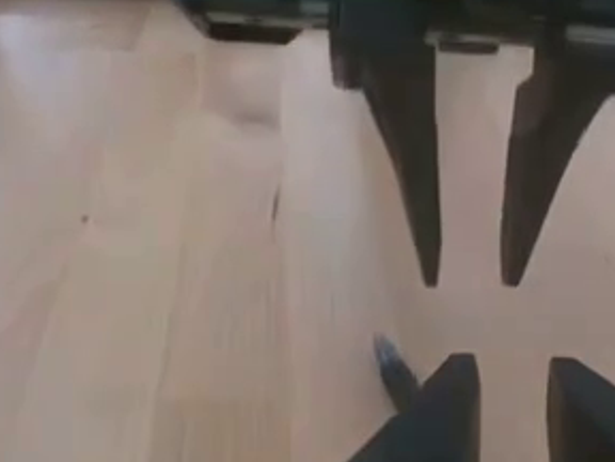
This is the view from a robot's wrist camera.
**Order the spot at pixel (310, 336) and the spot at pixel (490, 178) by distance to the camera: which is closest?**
The spot at pixel (310, 336).

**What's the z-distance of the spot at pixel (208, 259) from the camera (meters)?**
0.333 m.

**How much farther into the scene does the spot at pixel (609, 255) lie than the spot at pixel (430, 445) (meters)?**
0.263 m.

